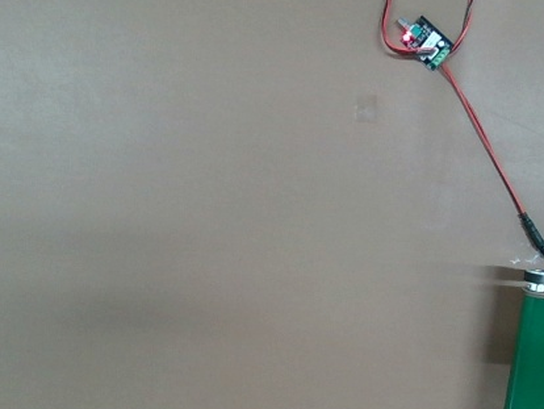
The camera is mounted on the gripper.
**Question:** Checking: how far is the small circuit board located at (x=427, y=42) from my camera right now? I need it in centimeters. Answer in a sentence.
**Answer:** From the viewpoint of this photo, the small circuit board located at (x=427, y=42) is 54.3 centimeters away.

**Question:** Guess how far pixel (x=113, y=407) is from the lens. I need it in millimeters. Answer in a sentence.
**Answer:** The estimated depth of pixel (x=113, y=407) from the camera is 612 millimeters.

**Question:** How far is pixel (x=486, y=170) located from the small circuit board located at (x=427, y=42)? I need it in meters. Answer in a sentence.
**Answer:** The vector from pixel (x=486, y=170) to the small circuit board located at (x=427, y=42) has a length of 0.154 meters.

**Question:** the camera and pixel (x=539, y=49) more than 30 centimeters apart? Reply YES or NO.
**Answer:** YES

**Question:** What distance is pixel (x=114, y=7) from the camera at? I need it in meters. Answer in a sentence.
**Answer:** Pixel (x=114, y=7) is at a depth of 0.580 meters.

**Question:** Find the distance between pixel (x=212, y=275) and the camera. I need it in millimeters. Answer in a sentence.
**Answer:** In camera coordinates, pixel (x=212, y=275) has a depth of 592 millimeters.

